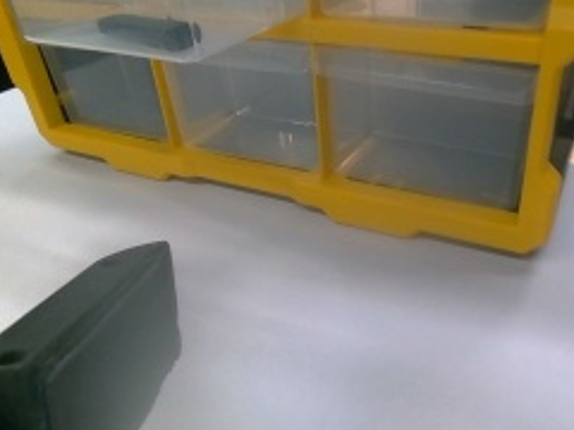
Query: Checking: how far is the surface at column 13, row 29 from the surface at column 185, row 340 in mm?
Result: Approx. 280 millimetres.
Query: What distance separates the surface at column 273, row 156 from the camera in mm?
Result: Approx. 344 millimetres.
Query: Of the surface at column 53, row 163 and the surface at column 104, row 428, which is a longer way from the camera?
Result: The surface at column 53, row 163.
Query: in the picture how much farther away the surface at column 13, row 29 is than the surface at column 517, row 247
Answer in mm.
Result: Approx. 144 millimetres.
